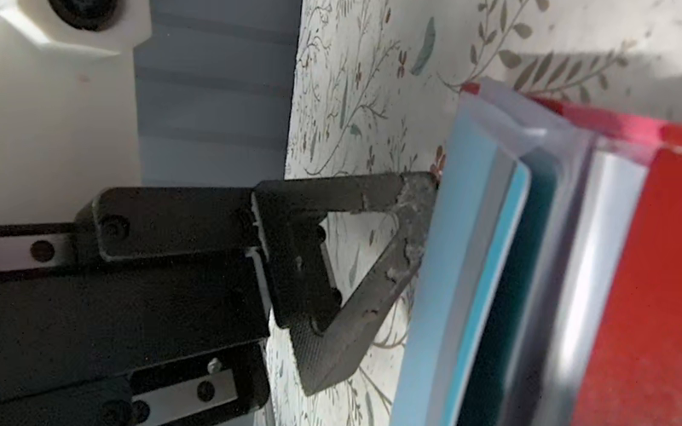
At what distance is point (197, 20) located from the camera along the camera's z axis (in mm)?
641

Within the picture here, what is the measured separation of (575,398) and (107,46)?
0.511 feet

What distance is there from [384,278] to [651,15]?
94 millimetres

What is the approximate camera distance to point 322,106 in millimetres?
435

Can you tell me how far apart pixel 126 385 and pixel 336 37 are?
0.286 m

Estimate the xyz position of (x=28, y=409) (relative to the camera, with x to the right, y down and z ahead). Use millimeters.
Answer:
(-67, 40, 145)

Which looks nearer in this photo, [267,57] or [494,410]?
[494,410]

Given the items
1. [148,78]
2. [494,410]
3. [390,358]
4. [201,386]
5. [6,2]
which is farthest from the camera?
[148,78]

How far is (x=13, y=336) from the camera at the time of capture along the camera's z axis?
154 millimetres

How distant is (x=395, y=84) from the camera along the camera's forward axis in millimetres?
245

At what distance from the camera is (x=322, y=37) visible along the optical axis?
1.504 feet

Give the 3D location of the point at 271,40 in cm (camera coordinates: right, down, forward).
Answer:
(-7.2, -18.3, 65.6)

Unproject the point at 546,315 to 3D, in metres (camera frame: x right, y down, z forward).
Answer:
(0.034, 0.015, 0.090)

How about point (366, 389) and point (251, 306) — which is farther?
point (366, 389)

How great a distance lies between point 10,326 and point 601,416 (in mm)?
137

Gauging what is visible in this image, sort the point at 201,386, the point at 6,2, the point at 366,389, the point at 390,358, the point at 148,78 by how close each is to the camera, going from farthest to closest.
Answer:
the point at 148,78, the point at 366,389, the point at 390,358, the point at 201,386, the point at 6,2

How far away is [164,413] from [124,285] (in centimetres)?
3.6

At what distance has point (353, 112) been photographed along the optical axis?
0.324 meters

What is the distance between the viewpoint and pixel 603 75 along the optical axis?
10.2 centimetres

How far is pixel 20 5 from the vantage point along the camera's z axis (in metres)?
0.163

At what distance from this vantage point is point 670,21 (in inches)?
3.34

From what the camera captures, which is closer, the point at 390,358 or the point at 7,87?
the point at 7,87
